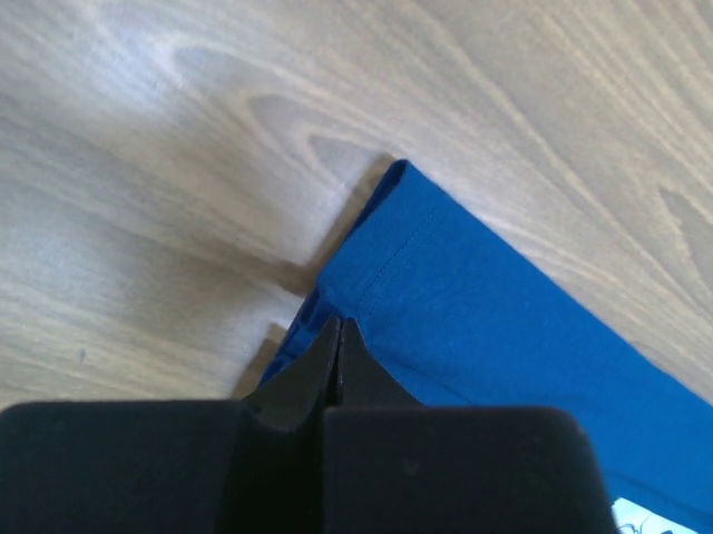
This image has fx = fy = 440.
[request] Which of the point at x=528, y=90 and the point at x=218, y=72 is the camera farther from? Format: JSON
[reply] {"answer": "point at x=528, y=90"}
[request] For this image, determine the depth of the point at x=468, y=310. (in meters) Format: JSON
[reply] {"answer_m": 0.197}
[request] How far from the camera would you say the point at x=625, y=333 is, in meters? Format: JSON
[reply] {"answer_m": 0.244}
